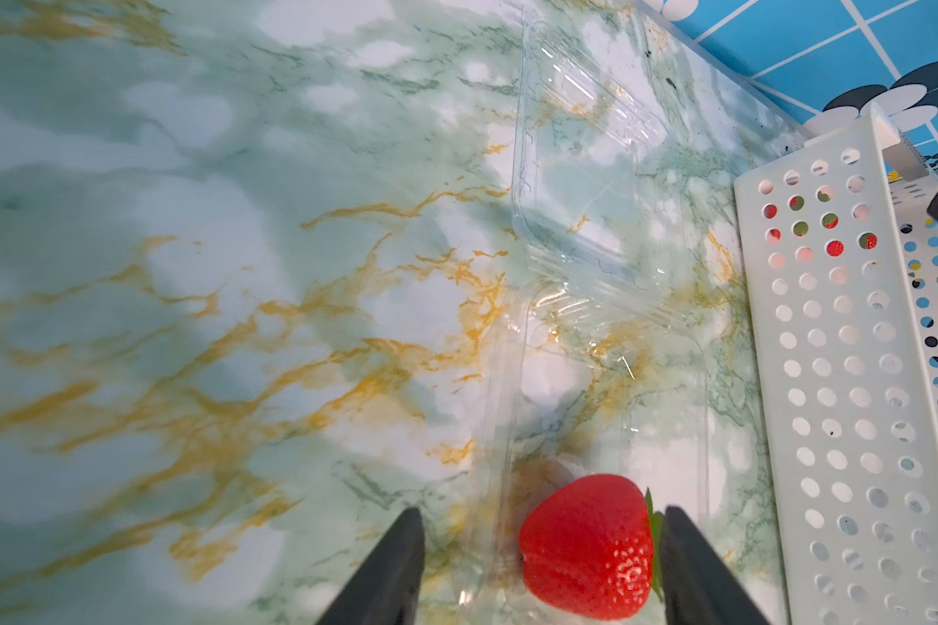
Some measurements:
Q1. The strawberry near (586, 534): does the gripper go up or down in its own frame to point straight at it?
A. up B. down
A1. B

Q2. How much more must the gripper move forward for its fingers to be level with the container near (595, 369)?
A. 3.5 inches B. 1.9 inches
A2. A

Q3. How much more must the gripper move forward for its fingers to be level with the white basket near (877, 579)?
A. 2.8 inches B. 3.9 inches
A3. A

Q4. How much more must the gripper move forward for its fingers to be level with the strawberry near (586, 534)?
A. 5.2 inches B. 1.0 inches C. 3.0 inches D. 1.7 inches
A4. B

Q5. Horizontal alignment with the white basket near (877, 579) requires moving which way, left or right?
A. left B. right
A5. B

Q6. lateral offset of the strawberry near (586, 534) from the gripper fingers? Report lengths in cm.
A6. right by 1.6 centimetres

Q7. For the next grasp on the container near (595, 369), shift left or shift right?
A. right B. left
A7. A

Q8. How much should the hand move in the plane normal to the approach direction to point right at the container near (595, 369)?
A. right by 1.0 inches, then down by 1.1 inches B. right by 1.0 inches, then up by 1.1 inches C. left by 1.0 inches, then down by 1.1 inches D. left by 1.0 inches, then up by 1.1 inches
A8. A

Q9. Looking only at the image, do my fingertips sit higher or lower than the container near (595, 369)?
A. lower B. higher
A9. A

